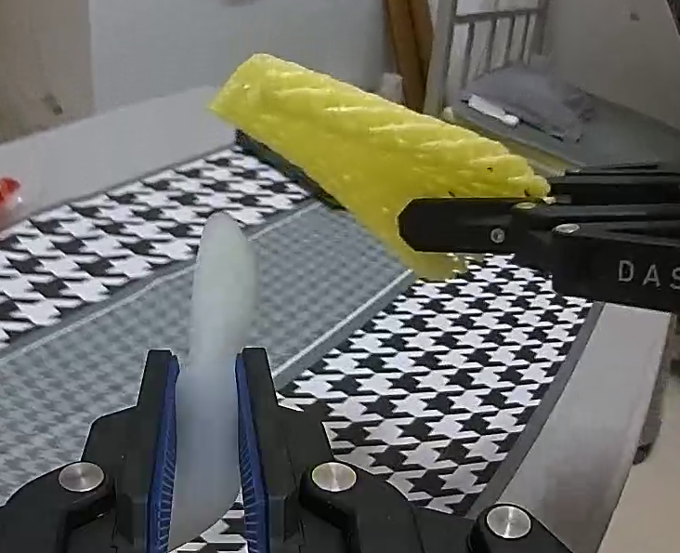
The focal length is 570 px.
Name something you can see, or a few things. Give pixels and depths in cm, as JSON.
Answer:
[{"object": "white foam strip", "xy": [216, 335], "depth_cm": 13.0}]

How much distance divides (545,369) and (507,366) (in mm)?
27

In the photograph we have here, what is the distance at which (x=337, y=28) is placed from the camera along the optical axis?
6.704 feet

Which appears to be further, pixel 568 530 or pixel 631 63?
pixel 631 63

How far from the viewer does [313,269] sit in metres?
0.392

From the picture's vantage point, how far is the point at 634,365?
35.0 cm

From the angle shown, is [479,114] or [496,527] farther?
[479,114]

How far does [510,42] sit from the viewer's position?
190.2 cm

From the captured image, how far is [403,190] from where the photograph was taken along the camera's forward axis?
20.1cm

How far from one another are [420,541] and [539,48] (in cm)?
239.7

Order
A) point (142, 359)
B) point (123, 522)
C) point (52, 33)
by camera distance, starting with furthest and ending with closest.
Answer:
point (52, 33)
point (142, 359)
point (123, 522)

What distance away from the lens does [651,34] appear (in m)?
1.854

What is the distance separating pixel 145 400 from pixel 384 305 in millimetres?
279

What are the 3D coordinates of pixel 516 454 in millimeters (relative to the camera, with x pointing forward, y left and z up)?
(281, -96, -92)

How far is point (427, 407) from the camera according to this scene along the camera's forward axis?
30.2 centimetres

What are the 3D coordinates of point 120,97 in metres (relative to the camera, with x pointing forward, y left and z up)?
(1.405, 0.582, 0.484)

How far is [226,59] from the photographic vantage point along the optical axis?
1.658 metres

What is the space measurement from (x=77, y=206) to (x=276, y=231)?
6.26 inches
